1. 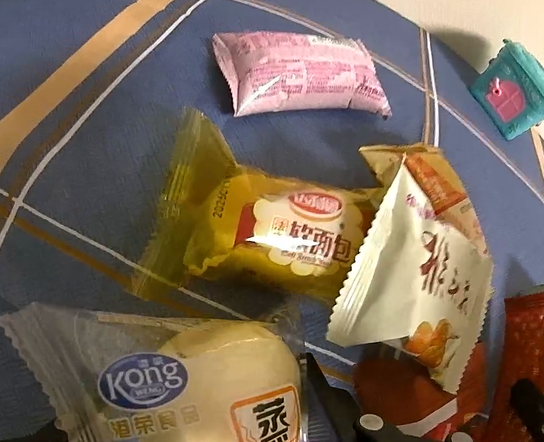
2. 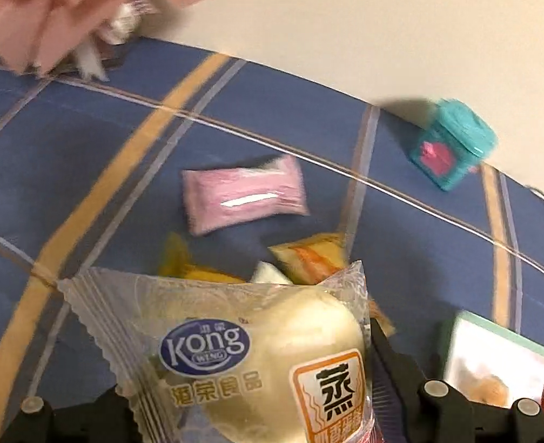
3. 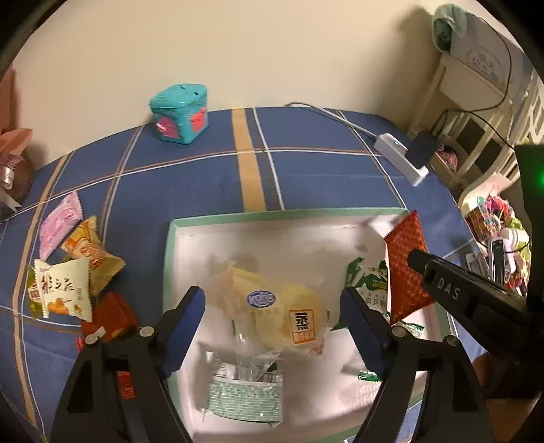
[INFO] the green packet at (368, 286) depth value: 184 mm.
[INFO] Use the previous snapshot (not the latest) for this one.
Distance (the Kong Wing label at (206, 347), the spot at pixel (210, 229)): 209 mm.
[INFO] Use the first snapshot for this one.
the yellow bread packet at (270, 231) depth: 102 mm.
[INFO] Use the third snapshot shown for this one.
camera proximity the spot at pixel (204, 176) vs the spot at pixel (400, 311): The spot at pixel (400, 311).
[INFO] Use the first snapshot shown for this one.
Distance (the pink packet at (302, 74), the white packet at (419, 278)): 119 mm.
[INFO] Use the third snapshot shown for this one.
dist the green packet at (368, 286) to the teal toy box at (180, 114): 331 mm.
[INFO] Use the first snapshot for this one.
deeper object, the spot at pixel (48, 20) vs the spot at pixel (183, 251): The spot at pixel (48, 20).
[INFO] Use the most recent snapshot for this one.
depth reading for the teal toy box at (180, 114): 253 mm.
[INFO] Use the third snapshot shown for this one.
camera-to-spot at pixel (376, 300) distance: 178 mm.
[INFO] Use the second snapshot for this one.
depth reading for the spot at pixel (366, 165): 372 mm.
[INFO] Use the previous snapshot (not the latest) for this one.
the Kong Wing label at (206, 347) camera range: 76 mm.
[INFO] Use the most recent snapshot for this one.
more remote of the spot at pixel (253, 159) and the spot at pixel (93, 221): The spot at pixel (253, 159).
